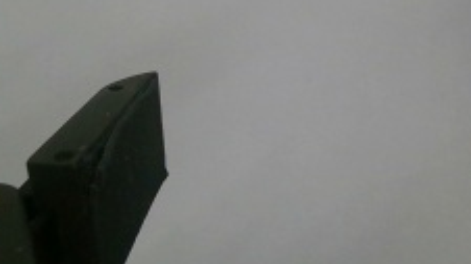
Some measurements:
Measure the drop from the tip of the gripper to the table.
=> The drop is 0.115 meters.
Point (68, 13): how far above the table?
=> Its height is 0.000 meters.
